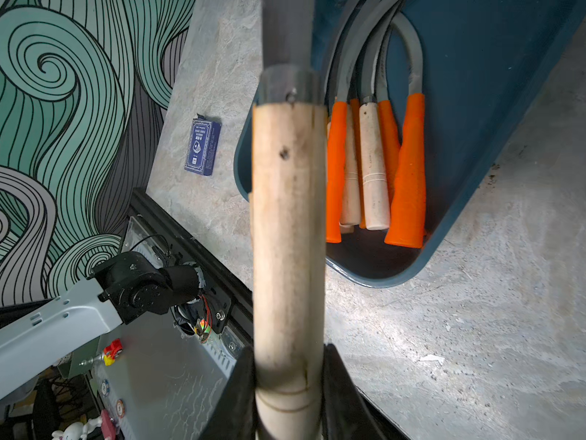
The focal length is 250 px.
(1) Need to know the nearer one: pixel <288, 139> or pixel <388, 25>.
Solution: pixel <288, 139>
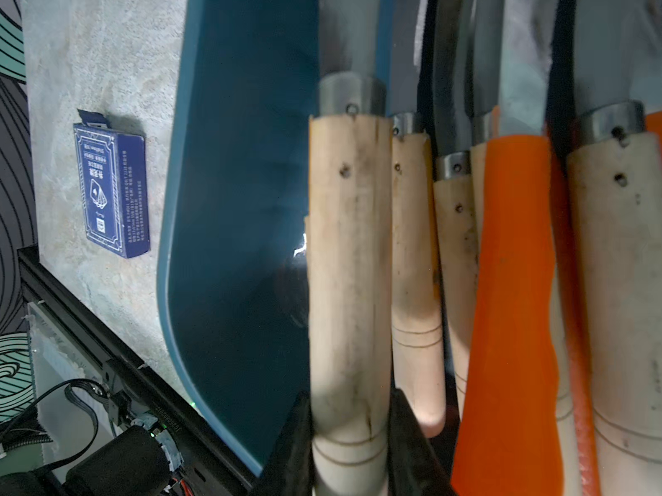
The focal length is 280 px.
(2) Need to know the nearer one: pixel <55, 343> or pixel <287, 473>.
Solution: pixel <287, 473>
